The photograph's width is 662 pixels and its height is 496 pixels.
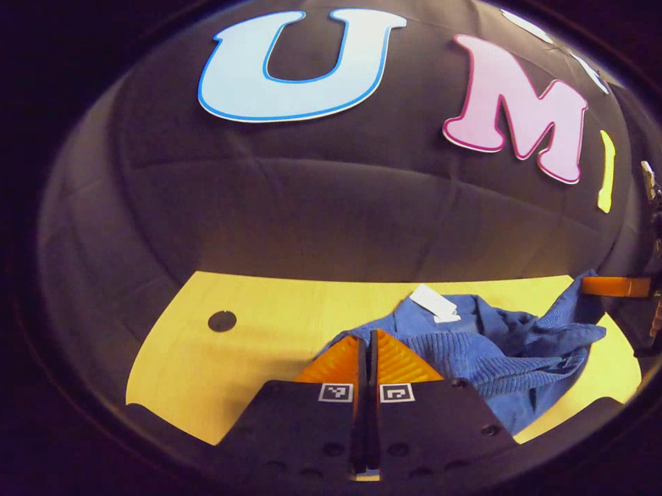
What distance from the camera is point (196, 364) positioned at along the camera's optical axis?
267 millimetres

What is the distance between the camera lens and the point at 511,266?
0.41 m

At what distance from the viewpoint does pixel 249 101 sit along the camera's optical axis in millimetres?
204

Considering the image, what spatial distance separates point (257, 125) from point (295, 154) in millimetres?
74

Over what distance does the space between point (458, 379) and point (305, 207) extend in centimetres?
30.9

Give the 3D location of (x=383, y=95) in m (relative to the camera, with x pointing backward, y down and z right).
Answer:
(-0.206, -0.216, 0.054)

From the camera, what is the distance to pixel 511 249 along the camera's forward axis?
1.231 ft

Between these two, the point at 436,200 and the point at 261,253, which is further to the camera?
the point at 261,253

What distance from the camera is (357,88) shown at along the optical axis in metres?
0.20

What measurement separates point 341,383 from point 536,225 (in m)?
0.52

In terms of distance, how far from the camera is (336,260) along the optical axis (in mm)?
404

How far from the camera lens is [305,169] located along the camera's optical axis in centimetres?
28.5

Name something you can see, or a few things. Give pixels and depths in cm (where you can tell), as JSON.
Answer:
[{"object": "pale wooden bench", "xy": [256, 344], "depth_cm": 31.8}, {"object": "blue knit garment", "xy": [491, 344]}, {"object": "white tag", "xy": [434, 303]}]

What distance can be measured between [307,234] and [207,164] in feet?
0.69

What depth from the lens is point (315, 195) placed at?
0.31 metres

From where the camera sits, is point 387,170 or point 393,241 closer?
point 387,170

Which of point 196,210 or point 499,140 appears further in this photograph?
point 196,210

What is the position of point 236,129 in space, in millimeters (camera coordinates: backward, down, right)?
(-242, -181, -136)
